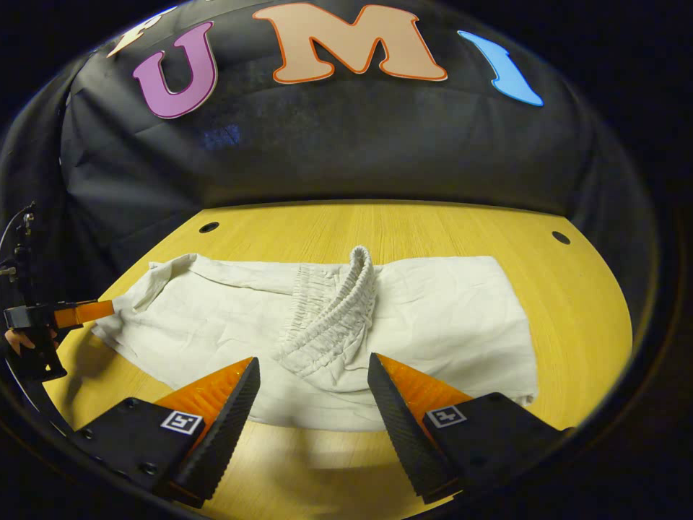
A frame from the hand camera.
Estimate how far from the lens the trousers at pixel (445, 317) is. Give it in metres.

about 0.222 metres

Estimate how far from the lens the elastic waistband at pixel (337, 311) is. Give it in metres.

about 0.184 metres

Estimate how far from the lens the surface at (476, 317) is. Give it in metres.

about 0.211 metres

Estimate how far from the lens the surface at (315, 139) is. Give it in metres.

about 0.440 metres

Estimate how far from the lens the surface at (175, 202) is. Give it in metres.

about 0.568 metres

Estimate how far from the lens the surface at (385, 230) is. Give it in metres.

about 0.429 metres

